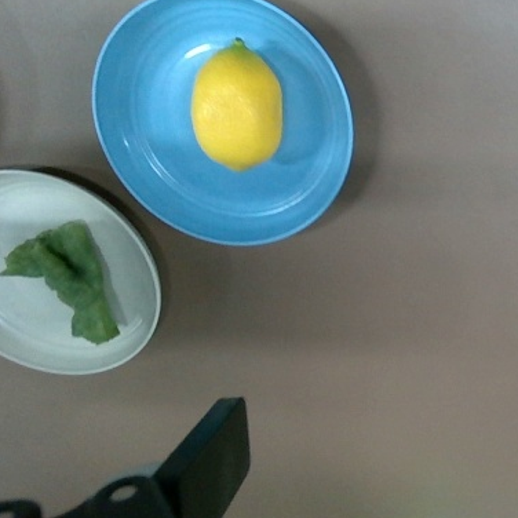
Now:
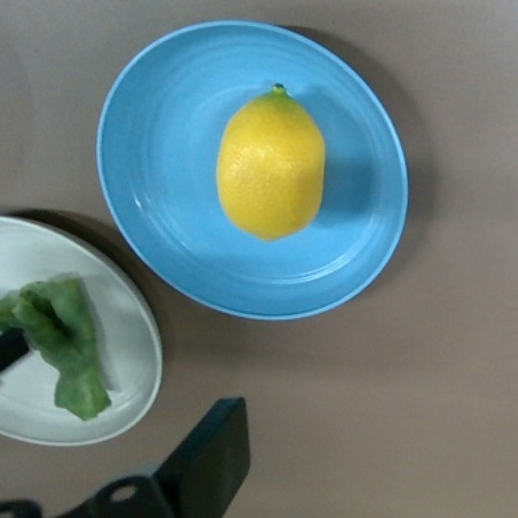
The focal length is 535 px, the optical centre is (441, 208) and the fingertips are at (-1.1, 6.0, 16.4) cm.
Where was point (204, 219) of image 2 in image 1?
[183, 158]
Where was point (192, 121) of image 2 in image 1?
[171, 77]
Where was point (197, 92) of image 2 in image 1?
[174, 52]
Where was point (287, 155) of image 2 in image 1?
[246, 92]
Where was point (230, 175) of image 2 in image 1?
[202, 113]
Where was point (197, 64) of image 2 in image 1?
[173, 27]
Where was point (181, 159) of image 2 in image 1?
[163, 108]
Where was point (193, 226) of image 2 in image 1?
[177, 167]
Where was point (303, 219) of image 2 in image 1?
[265, 148]
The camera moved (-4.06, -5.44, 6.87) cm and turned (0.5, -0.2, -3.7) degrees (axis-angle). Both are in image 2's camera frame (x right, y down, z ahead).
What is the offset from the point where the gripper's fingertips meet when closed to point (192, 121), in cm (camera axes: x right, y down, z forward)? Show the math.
Same point in image 1: (171, 77)
Lens distortion: small
Corrected for the turn = (171, 77) rotated by (-0.5, 0.2, 3.7) degrees = (183, 65)
Shift in y = 65 − 121 = -56 px
Pixels from centre = 65 − 208 = -143 px
Depth = (focal length × move down − pixels from centre × move ahead) ÷ shift = (535 × (-5.44) − (-143) × 6.87) ÷ (-56) = (-2910.4 − (-982.41)) ÷ (-56) = -1927.99 ÷ (-56) = 34.4 cm
Right of the camera ≈ -16.2 cm
Down from the camera ≈ -5.7 cm
Offset = (right, down, depth) − fingertips = (-16.2, -5.7, 34.4) − (-1.1, 6.0, 16.4) = (-15.1, -11.7, 18.0) cm
Between the fingers? no
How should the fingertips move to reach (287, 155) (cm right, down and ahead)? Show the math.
Same point in image 1: (246, 92)
Lens distortion: small
Corrected for the turn = (246, 92) rotated by (-0.5, 0.2, 3.7) degrees = (256, 85)
Shift in y = 85 − 155 = -70 px
Pixels from centre = 85 − 208 = -123 px
Depth = (focal length × move down − pixels from centre × move ahead) ÷ shift = (535 × (-5.44) − (-123) × 6.87) ÷ (-70) = (-2910.4 − (-845.01)) ÷ (-70) = -2065.39 ÷ (-70) = 29.5 cm
Right of the camera = (x − centre x) × depth ÷ focal length = (287 − 441) × 29.5 ÷ 535 = -8.5 cm
Down from the camera = (y − centre y) × depth ÷ focal length = (155 − 208) × 29.5 ÷ 535 = -2.9 cm
Offset = (right, down, depth) − fingertips = (-8.5, -2.9, 29.5) − (-1.1, 6.0, 16.4) = (-7.4, -8.9, 13.1) cm
Between the fingers? no
